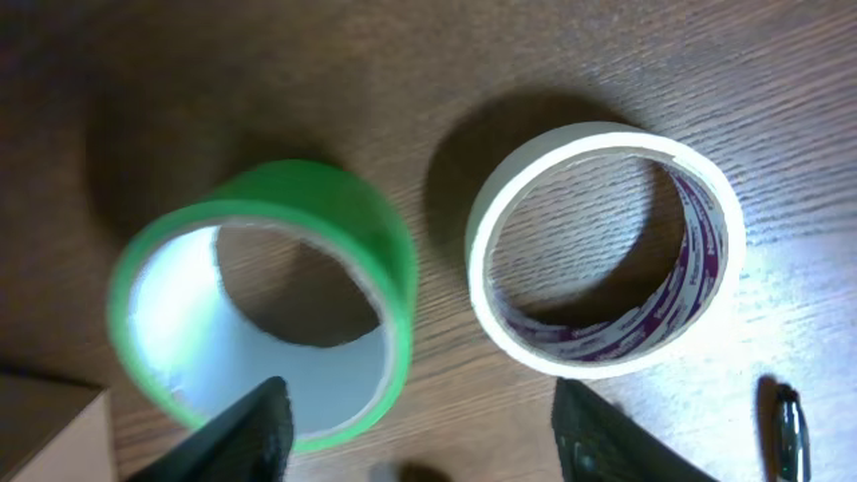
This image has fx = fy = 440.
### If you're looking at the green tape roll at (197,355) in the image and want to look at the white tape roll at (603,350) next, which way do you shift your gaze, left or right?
right

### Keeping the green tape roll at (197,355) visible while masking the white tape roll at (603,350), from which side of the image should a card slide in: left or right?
right

